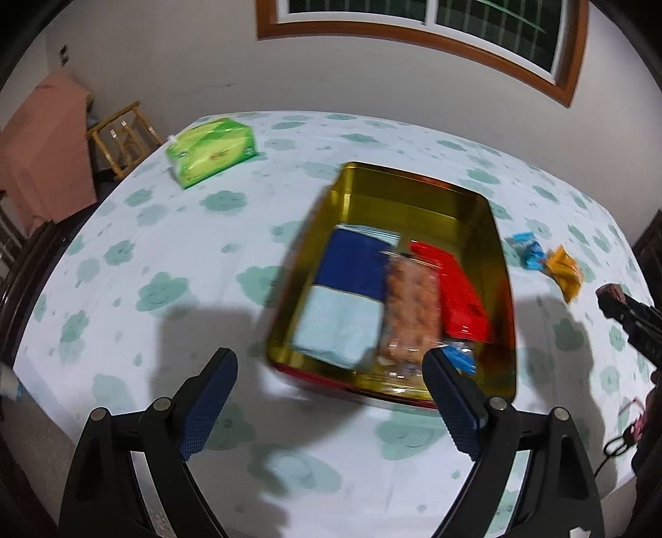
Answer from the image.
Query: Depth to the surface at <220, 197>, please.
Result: From the look of it, the surface at <220, 197> is 310 mm from the camera.
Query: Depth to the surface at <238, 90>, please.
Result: From the look of it, the surface at <238, 90> is 969 mm from the camera.
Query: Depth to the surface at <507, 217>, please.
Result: From the look of it, the surface at <507, 217> is 309 mm from the camera.
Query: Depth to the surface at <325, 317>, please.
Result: From the look of it, the surface at <325, 317> is 165 mm from the camera.
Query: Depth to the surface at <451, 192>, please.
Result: From the look of it, the surface at <451, 192> is 260 mm from the camera.
